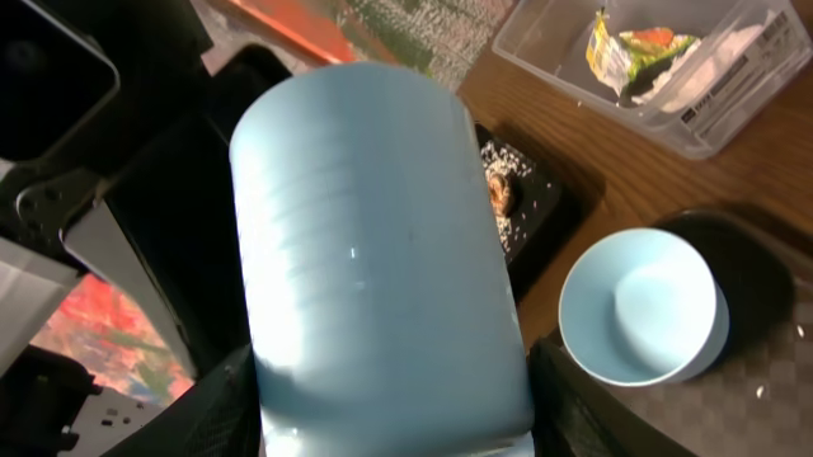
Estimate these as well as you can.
Q: How far does the hand have to reach forward to get level with the light-blue cup at pixel <642, 304>? (Unit: centimeters) Just the number.
A: 21.1
Q: Camera view: the light-blue cup at pixel <642, 304> left or right of the gripper?
A: right
